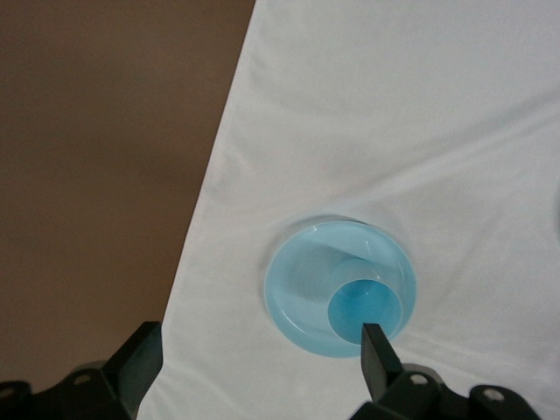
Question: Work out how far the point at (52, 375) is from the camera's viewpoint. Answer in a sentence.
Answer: The camera is 51.4 cm from the point at (52, 375).

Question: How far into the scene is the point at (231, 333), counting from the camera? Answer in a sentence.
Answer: The camera is 46.3 cm from the point at (231, 333).

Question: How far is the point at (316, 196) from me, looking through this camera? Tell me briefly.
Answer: Looks like 40.3 cm.

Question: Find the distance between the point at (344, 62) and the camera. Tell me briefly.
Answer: Close to 36.4 cm.

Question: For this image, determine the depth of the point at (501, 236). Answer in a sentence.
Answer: The depth is 39.4 cm.

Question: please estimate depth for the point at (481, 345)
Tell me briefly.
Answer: 43.1 cm from the camera.

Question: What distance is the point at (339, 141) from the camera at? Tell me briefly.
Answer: Around 38.5 cm.

